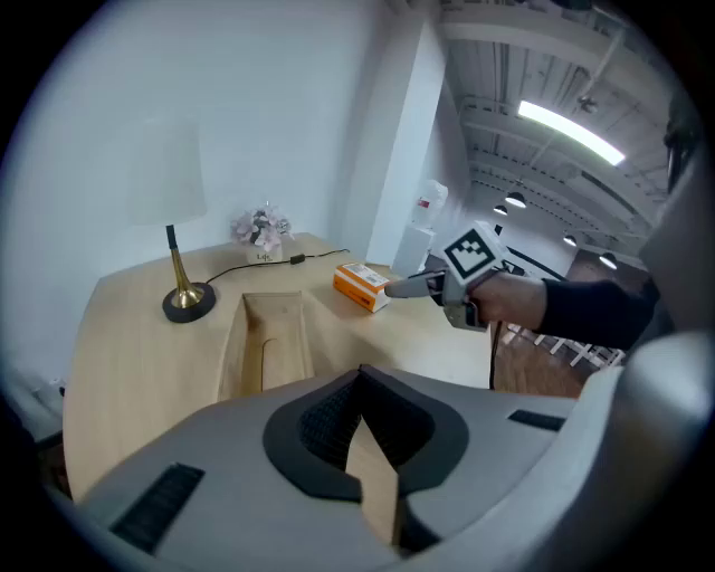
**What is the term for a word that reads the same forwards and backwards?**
Such a word is called a palindrome.

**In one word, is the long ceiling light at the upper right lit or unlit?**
Lit

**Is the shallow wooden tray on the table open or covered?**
The wooden tray is open at the top.

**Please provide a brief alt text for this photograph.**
Gripper-camera view of a table with a lamp, flowers and a wooden tray

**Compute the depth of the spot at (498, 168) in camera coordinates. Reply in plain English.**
The spot at (498, 168) is at a depth of 299.1 cm.

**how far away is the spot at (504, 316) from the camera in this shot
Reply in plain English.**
Looking through the camera, the spot at (504, 316) is about 19.6 cm away.

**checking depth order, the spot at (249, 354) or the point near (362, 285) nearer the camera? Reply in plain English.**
In this photo, of the spot at (249, 354) and the point near (362, 285), the one closer to the camera is the spot at (249, 354).

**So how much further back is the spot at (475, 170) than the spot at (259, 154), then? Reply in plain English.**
The depth of the spot at (475, 170) exceeds that of the spot at (259, 154) by 326.0 cm.

